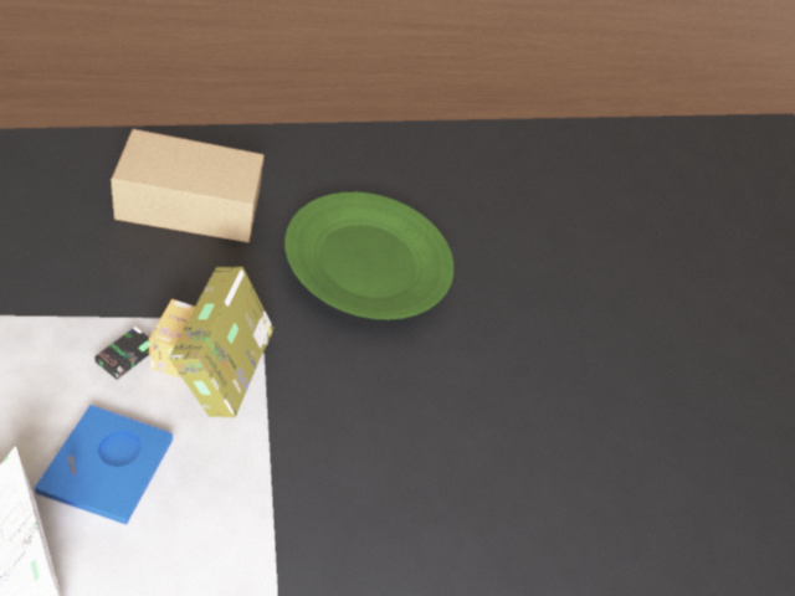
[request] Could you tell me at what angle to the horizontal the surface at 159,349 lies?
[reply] 89°
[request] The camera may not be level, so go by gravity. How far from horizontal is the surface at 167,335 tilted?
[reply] 0°
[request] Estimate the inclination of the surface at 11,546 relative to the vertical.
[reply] 32°
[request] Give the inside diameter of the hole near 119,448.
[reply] 1.5 inches
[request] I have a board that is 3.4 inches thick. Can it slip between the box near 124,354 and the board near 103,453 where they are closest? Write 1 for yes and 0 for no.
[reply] 0
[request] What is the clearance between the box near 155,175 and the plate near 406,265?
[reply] 1.8 inches
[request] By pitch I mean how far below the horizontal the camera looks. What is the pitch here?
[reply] 48°
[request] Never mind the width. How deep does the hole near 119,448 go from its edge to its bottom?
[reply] 0.3 inches
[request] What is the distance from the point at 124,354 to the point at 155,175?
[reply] 9.4 inches
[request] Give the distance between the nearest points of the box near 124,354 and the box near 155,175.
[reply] 6.7 inches
